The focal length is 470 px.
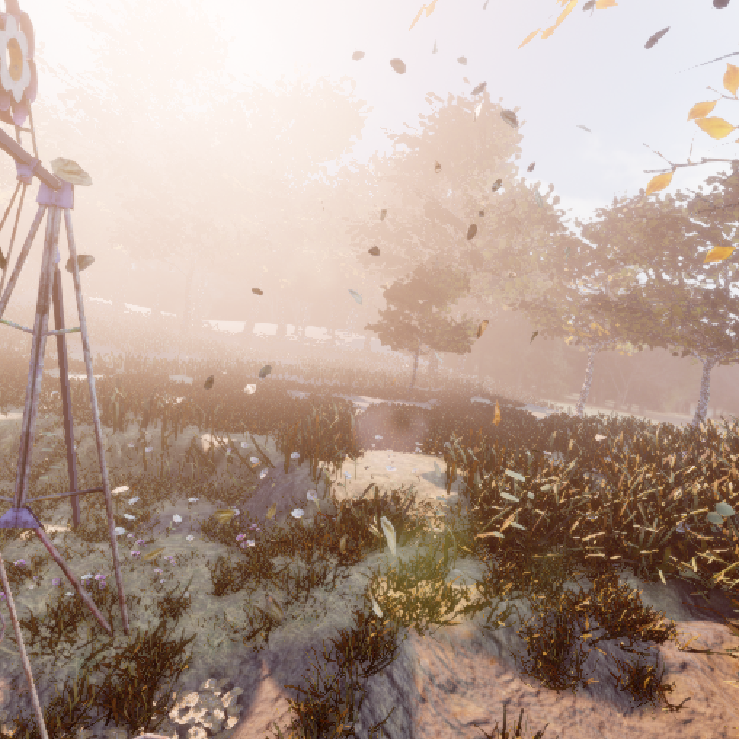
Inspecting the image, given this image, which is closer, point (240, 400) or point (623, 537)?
point (623, 537)

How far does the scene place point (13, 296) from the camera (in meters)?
50.7

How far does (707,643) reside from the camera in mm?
8383

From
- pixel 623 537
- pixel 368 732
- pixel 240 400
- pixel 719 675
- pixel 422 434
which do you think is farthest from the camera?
pixel 240 400

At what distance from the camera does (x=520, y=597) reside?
27.5 feet

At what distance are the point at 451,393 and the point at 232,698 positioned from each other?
3139 cm

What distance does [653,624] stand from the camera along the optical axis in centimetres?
814

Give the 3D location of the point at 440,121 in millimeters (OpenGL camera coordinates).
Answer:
(6369, 22782, -41617)

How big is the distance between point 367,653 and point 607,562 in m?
6.02

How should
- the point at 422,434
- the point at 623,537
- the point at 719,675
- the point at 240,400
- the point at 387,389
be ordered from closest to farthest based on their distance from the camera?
the point at 719,675 < the point at 623,537 < the point at 422,434 < the point at 240,400 < the point at 387,389

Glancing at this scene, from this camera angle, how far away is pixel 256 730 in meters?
5.56

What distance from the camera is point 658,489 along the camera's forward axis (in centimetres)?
1173

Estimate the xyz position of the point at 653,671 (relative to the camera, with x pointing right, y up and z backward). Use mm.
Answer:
(4140, -4393, -7376)

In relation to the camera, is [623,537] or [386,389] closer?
[623,537]

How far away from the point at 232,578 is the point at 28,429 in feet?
13.3

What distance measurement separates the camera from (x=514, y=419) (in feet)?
88.7

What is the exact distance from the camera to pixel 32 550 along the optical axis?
27.7 ft

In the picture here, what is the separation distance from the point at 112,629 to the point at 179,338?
45.5 m

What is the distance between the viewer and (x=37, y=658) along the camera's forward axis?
6044mm

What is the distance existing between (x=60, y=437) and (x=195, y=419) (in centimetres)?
401

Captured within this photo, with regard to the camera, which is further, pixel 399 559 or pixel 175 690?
pixel 399 559

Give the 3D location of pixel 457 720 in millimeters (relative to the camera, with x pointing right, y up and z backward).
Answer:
(1112, -4516, -6403)

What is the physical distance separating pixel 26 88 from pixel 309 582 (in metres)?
7.67
